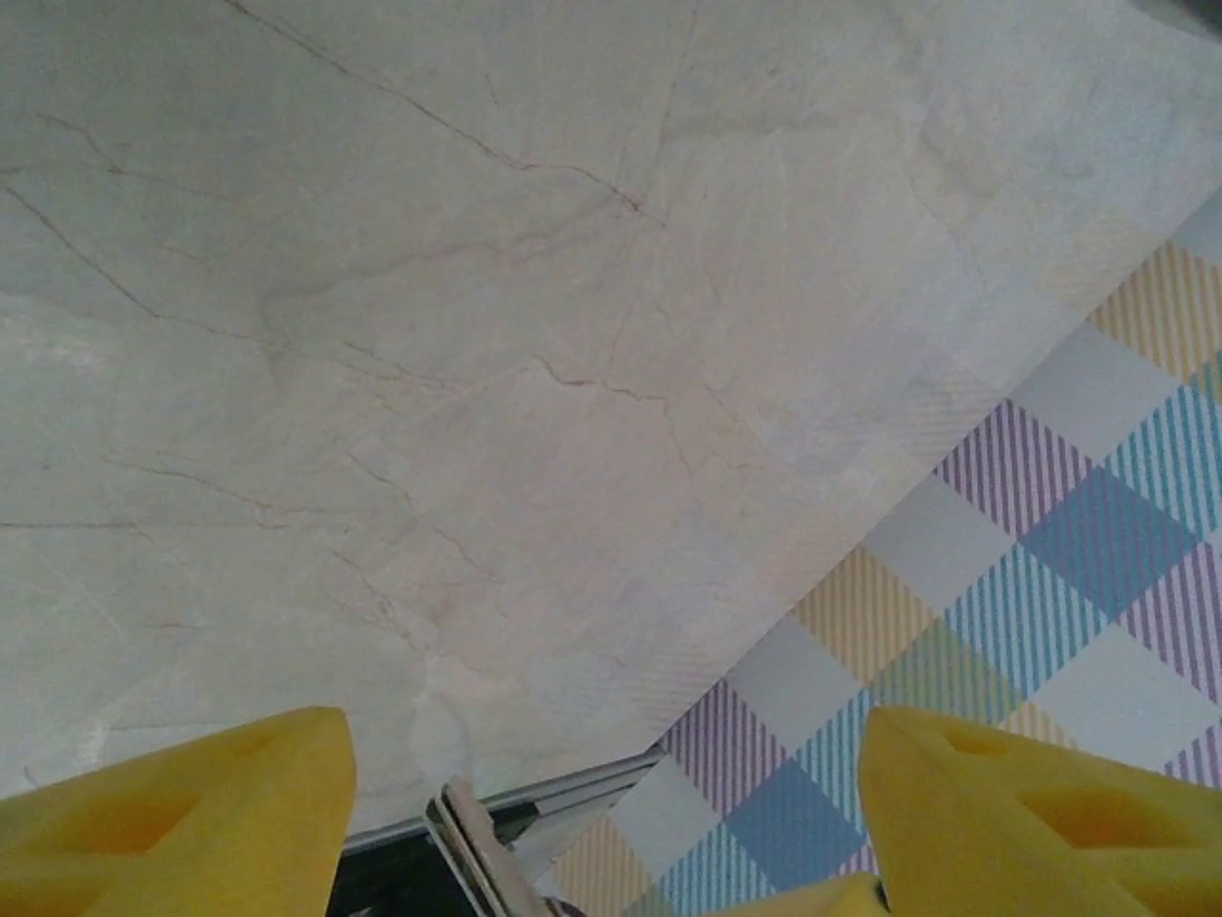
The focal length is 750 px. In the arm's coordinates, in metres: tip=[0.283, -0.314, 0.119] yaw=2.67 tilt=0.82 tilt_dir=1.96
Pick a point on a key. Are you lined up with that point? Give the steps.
Key: pixel (470, 845)
Going straight down, the gripper lands at: (262, 316)
Error right in the image ≈ -0.031 m, after correcting for the viewing angle (in raw pixels, the point is right of the landing spot)
Error up in the image ≈ -0.362 m
Image right, in the arm's axes = (cos(yaw), sin(yaw)) = (cos(2.67), sin(2.67)) = (-0.891, 0.454)
Image up, in the arm's axes = (-sin(yaw), cos(yaw)) = (-0.454, -0.891)
Move = error right · image right + error up · image up = -0.031 · (-0.891, 0.454) + (-0.362) · (-0.454, -0.891) = (0.192, 0.308) m
Target = tip + move = (0.283, -0.314) + (0.192, 0.308) = (0.475, -0.006) m
Distance to move = √(0.192² + 0.308²) = 0.363 m
Lined up (within 0.02 m)? 0.363 ≥ 0.02, so no
